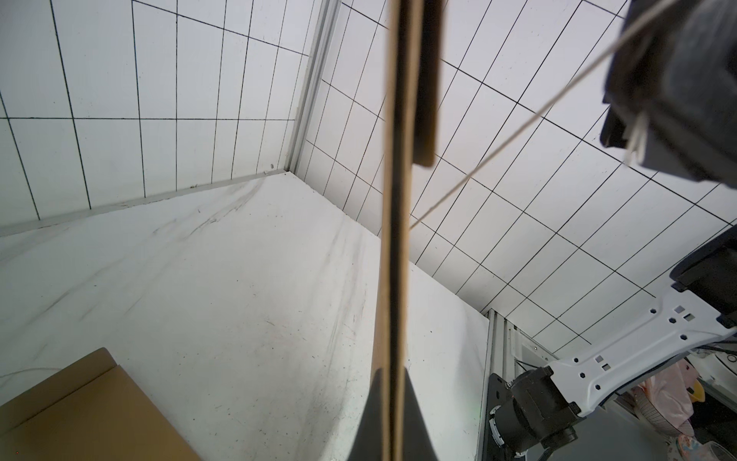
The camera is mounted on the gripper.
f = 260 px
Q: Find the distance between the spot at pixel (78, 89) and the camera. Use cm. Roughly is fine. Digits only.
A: 36
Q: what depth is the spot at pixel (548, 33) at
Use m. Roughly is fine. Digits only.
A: 0.47
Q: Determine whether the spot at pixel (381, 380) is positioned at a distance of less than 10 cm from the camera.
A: Yes
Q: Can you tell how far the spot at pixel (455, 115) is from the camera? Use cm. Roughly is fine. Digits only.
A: 58
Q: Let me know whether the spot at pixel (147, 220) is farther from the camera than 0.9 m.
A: No
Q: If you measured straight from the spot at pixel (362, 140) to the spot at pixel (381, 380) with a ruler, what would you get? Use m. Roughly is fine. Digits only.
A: 0.67
